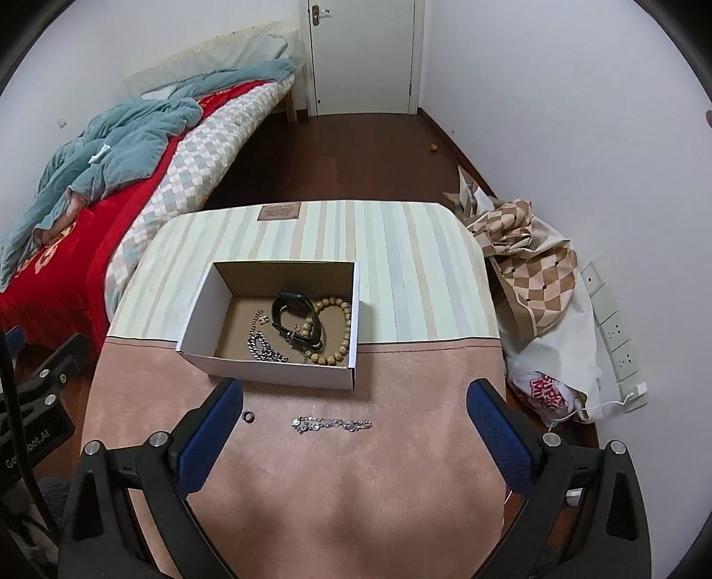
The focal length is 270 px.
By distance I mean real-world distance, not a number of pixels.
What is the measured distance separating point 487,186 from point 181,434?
4.871 ft

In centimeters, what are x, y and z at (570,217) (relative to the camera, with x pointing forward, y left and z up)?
(65.4, -70.5, 27.6)

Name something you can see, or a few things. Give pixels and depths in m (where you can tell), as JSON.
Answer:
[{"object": "table", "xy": [400, 276], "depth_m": 0.376}, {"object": "wooden bead bracelet", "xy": [338, 329]}, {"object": "silver chain", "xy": [265, 345]}, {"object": "white cardboard box", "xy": [200, 307], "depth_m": 0.277}, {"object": "black watch", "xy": [296, 316], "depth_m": 0.340}, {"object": "small dark ring", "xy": [248, 417]}]

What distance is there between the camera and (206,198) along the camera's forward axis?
24.32 inches

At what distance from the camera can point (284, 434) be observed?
26.1 cm

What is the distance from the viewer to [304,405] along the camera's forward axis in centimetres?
28.0

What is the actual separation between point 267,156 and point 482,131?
1.288 m

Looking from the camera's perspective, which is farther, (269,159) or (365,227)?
(269,159)

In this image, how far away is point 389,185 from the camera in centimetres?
128.7

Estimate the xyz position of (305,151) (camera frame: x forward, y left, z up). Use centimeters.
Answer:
(153.9, 31.0, 96.0)

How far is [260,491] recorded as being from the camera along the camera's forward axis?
0.733ft

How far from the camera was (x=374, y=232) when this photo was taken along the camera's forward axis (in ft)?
1.394

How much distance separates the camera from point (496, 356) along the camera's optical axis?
307 mm

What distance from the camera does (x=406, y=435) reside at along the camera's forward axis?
0.854 feet

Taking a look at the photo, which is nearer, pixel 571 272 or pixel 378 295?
pixel 378 295

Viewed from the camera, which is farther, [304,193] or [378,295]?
[304,193]

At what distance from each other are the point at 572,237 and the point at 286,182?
132.6 cm

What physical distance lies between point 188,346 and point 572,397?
2.564ft
